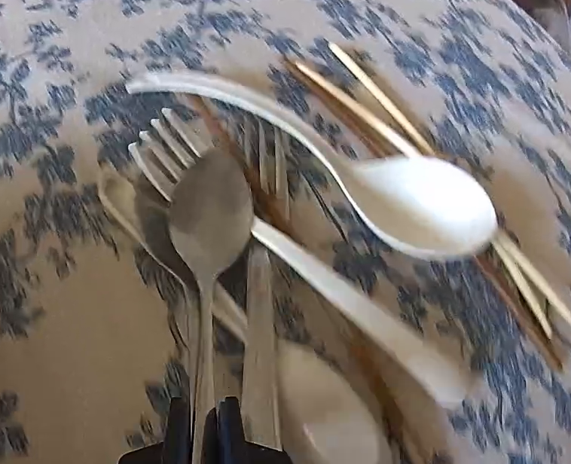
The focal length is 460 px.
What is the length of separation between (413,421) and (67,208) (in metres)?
0.15

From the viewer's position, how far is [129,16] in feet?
0.81

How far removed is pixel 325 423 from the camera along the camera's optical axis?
0.435 feet

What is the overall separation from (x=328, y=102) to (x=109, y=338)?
0.524ft

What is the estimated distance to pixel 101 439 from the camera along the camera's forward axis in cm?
12.6

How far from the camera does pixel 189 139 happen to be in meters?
0.20

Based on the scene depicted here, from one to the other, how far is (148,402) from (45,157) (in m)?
0.12

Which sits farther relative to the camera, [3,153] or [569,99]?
[569,99]

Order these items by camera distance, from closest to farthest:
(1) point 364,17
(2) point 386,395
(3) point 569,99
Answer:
1. (2) point 386,395
2. (1) point 364,17
3. (3) point 569,99

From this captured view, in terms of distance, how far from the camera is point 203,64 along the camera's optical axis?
9.14 inches

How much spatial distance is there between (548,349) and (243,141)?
16.7 centimetres

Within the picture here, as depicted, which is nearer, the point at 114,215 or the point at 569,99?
the point at 114,215

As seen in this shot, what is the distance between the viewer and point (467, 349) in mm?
175

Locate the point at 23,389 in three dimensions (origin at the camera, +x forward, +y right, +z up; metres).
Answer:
(0.128, -0.085, -0.051)

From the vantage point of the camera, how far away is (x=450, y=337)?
176 millimetres

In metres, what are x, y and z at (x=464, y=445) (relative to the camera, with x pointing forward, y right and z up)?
(0.153, 0.071, -0.077)

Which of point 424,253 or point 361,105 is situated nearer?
point 424,253

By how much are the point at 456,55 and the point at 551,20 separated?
5.055 feet

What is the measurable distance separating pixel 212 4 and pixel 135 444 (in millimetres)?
255

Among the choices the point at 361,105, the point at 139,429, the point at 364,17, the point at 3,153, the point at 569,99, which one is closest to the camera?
the point at 139,429

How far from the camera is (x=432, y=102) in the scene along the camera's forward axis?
259mm

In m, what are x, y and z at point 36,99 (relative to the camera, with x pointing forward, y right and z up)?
(0.197, -0.118, 0.069)

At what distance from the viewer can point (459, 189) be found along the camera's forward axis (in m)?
0.19
